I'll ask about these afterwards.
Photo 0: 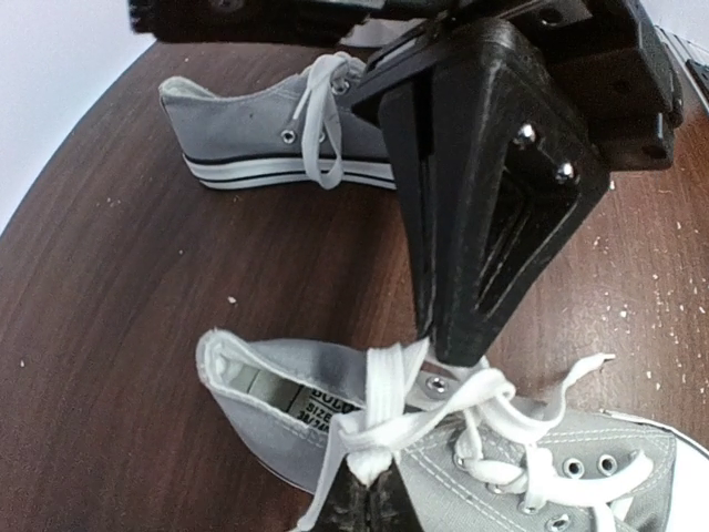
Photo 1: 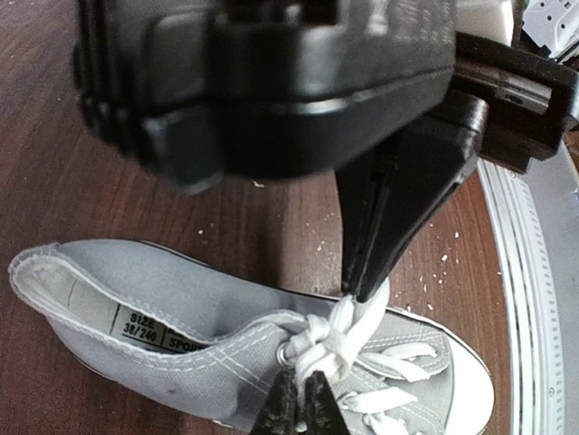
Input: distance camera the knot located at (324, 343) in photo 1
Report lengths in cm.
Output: 9.9
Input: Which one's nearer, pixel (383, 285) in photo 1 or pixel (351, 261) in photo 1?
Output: pixel (351, 261) in photo 1
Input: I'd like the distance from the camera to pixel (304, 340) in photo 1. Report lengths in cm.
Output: 10.0
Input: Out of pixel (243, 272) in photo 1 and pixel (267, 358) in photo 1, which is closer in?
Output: pixel (267, 358) in photo 1
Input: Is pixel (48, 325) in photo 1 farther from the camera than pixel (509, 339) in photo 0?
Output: No.
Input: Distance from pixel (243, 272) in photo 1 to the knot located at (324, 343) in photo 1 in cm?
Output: 8.0
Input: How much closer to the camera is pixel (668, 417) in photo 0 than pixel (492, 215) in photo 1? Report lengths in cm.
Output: 13.0
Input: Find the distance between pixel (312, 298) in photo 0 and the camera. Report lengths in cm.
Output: 20.2
